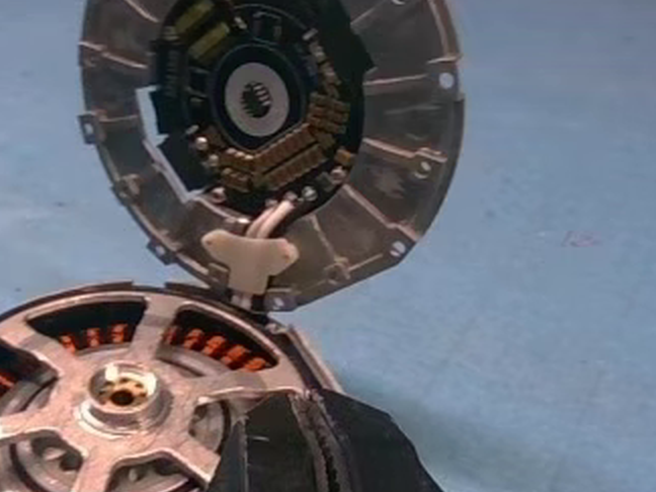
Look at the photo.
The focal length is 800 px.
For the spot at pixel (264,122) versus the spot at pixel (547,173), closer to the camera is the spot at pixel (264,122).
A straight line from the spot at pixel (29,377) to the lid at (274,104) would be 0.079 meters long.
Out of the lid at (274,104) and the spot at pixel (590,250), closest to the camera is the lid at (274,104).
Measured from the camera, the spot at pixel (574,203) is 0.323 meters away.
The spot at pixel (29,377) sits 0.165 meters from the camera.
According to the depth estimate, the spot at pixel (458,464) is 0.209 meters from the camera.
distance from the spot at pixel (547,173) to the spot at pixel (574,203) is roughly 0.023 meters
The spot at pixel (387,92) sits 0.162 meters from the camera.
